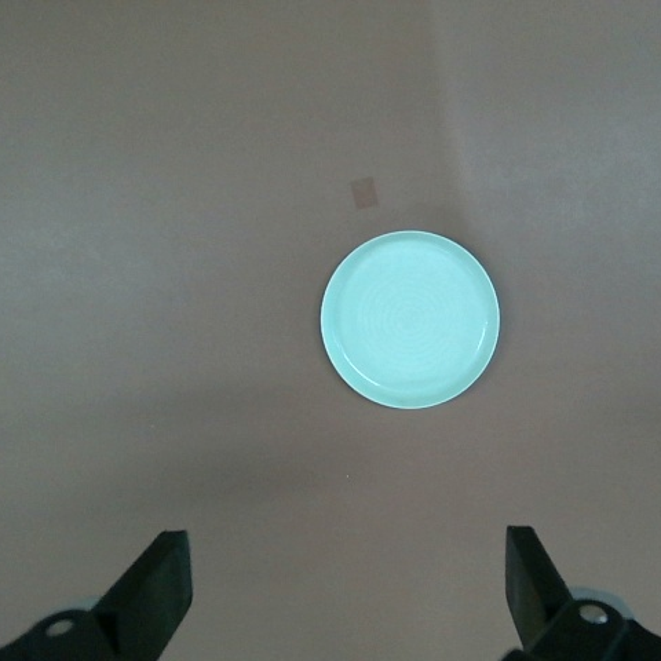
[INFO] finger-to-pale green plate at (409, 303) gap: 41.2 cm.
